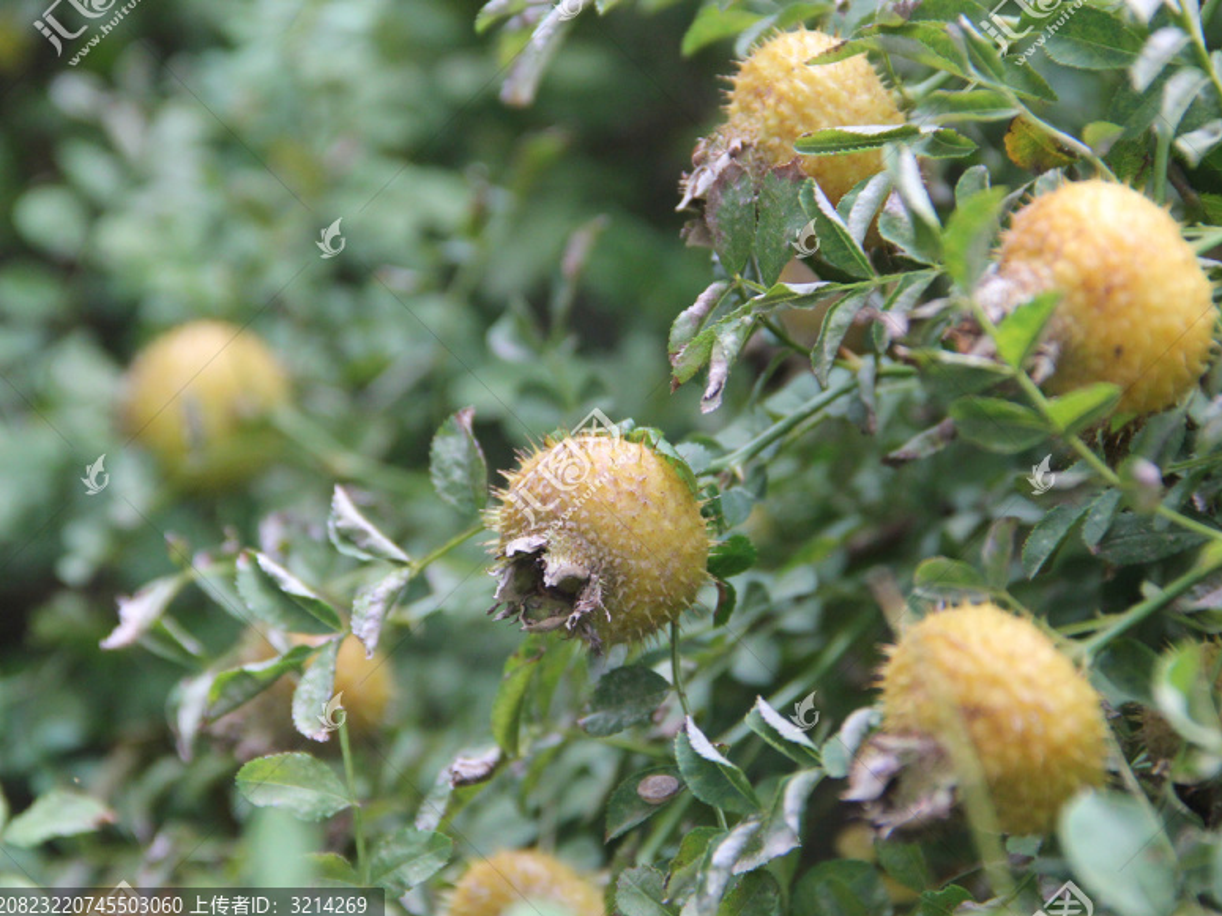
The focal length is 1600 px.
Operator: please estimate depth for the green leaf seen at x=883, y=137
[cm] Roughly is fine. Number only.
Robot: 25
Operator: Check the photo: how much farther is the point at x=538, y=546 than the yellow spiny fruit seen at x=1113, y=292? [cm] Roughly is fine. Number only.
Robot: 4
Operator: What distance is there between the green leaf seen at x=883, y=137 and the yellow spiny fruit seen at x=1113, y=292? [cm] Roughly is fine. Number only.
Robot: 5
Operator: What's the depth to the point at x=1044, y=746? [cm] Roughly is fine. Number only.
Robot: 22
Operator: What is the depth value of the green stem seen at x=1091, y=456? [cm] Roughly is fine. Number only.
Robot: 23
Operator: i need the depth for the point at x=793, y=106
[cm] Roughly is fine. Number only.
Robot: 27
